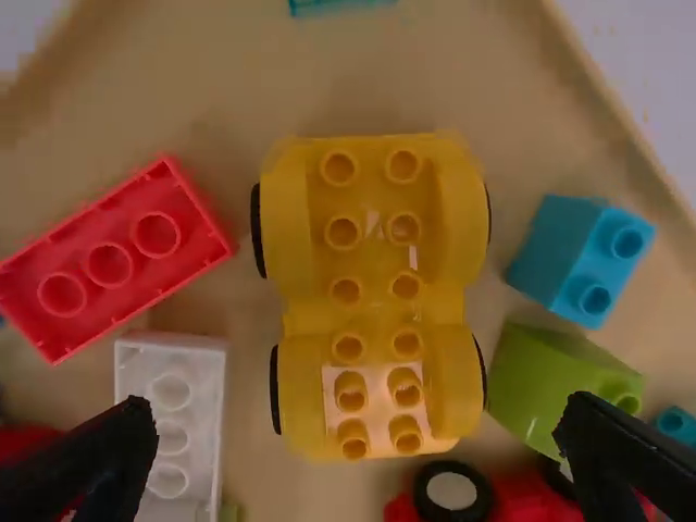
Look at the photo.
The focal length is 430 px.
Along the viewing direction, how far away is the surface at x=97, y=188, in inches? 5in
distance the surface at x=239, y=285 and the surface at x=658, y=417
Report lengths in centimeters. 16cm
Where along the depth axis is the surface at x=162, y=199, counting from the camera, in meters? 0.12m
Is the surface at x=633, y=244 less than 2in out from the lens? no
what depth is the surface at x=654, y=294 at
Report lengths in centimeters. 15cm
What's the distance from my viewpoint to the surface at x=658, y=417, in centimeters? 16cm
